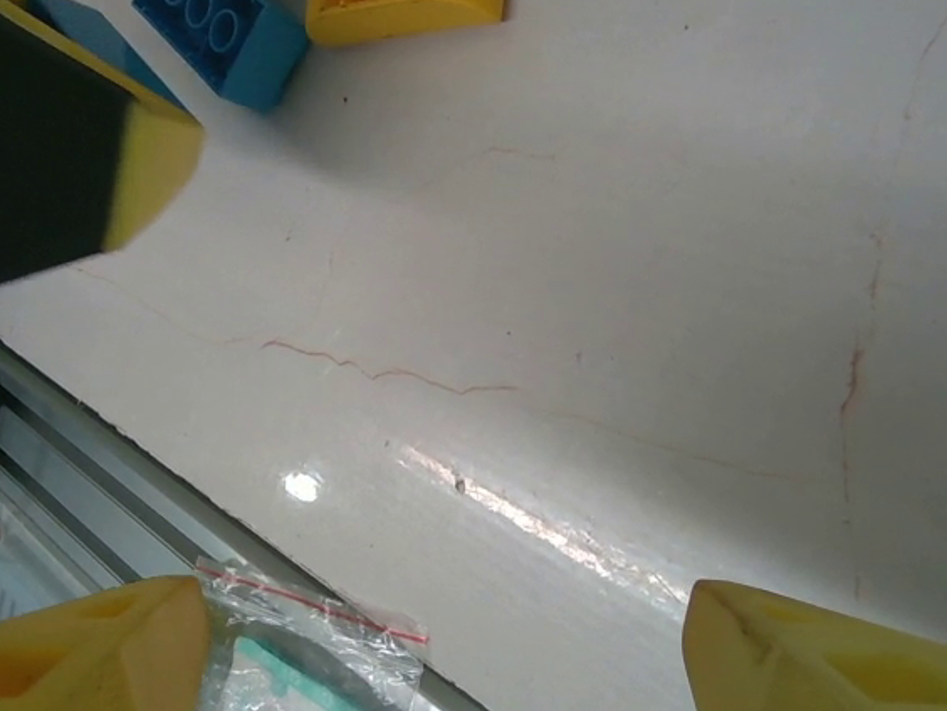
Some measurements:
left or right: which way must the blue brick at [240, 39] shift to be centred horizontally in the frame? right
If a person nudged the yellow lego at [356, 5] into line with the gripper, toward which side of the image would they nudge it? right
